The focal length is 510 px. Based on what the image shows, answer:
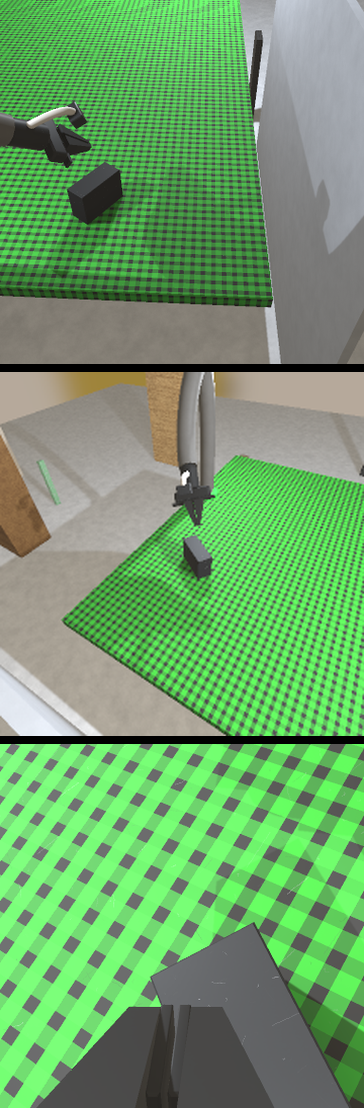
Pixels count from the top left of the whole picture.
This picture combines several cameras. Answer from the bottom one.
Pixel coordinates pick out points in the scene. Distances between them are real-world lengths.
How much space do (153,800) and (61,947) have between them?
0.351ft

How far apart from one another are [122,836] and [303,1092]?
8.20 inches

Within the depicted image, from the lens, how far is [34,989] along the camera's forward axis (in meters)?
0.298

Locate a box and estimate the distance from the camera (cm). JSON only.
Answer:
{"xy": [256, 1016], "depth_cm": 17.1}

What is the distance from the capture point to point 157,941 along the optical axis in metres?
0.284

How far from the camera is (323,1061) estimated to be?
159 millimetres

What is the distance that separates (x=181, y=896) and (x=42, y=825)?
11.7 cm

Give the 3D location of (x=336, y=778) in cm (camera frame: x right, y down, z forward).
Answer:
(8.9, -8.5, 28.5)

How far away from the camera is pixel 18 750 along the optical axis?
0.378m

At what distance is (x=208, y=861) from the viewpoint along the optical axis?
0.959ft

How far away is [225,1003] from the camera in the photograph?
17.7cm

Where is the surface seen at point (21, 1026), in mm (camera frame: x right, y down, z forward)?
(-88, 56, 292)

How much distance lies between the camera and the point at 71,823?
13.25 inches

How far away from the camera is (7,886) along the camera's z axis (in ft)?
1.095

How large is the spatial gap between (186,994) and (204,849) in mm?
133
